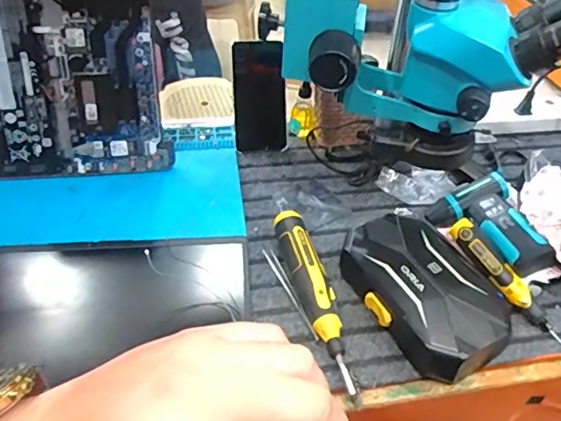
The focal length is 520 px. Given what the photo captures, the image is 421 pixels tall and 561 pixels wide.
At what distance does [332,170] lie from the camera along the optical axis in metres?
0.76

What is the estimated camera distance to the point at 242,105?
0.75 m

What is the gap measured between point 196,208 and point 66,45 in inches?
10.20

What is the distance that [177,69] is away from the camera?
5.896 feet

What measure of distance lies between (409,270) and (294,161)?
278 mm

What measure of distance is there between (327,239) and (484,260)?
18.6 cm

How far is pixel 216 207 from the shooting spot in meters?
0.69

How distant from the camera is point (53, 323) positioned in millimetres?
607

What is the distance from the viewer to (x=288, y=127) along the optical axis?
811mm

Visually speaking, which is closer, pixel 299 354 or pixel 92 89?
pixel 299 354

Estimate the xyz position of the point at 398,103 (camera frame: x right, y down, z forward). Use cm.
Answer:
(12.8, -11.6, 55.3)

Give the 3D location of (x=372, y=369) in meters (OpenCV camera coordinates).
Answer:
(0.092, 0.154, 0.534)

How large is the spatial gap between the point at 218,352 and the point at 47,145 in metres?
0.57

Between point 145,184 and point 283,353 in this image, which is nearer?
point 283,353

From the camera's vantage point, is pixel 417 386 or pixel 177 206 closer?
pixel 417 386

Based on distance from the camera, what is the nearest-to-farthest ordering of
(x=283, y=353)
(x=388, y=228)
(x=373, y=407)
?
(x=283, y=353)
(x=373, y=407)
(x=388, y=228)

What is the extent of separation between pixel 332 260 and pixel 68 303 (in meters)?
0.30

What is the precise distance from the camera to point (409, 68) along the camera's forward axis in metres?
0.53

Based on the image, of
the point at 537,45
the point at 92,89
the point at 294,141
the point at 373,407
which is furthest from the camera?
the point at 294,141

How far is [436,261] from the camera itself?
572 millimetres

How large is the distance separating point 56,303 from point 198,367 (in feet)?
1.46

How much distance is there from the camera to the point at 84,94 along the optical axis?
0.67m

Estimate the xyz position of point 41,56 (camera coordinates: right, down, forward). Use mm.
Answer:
(-296, -193, 649)
